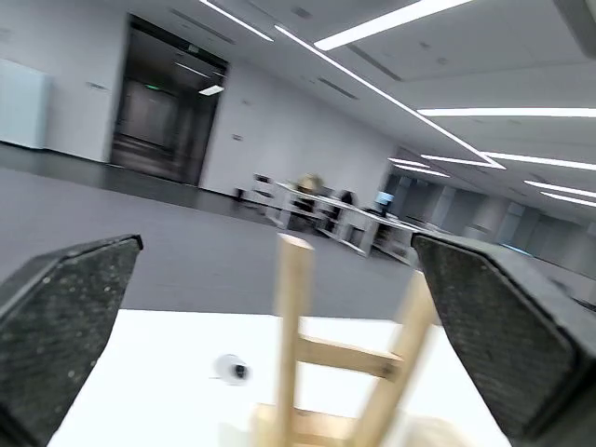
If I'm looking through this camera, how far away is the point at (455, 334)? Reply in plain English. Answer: Along the camera's viewing axis, the point at (455, 334) is 8 centimetres out.
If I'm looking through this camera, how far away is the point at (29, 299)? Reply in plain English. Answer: Along the camera's viewing axis, the point at (29, 299) is 6 centimetres out.
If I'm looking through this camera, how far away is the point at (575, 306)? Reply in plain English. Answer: Along the camera's viewing axis, the point at (575, 306) is 6 centimetres out.
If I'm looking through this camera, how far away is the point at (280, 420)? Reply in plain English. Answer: Along the camera's viewing axis, the point at (280, 420) is 25 centimetres out.
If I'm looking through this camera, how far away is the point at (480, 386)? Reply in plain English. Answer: Along the camera's viewing axis, the point at (480, 386) is 7 centimetres out.
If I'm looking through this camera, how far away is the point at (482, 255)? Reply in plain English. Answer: Along the camera's viewing axis, the point at (482, 255) is 7 centimetres out.
